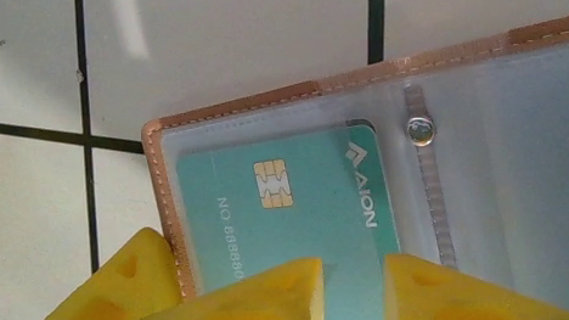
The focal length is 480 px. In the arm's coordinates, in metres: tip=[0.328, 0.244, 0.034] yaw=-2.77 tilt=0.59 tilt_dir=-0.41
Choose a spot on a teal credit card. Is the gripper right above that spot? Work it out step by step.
Teal credit card: pixel (270, 202)
Where the gripper would land: (381, 254)
Offset right in the image: about -0.027 m
Offset up in the image: about 0.010 m
Image right, in the arm's axes = (cos(yaw), sin(yaw)) = (cos(-2.77), sin(-2.77)) = (-0.932, -0.363)
Image up, in the arm's axes = (-sin(yaw), cos(yaw)) = (0.363, -0.932)
Move = offset right * image right + offset up * image up = -0.027 * (-0.932, -0.363) + 0.010 * (0.363, -0.932) = (0.029, 0.000) m
Goal = tip + move = (0.328, 0.244) + (0.029, 0.000) = (0.357, 0.244) m
Distance to move = sqrt(0.029^2 + 0.000^2) = 0.029 m
Lined up (within 0.02 m)? 0.029 >= 0.02, so no
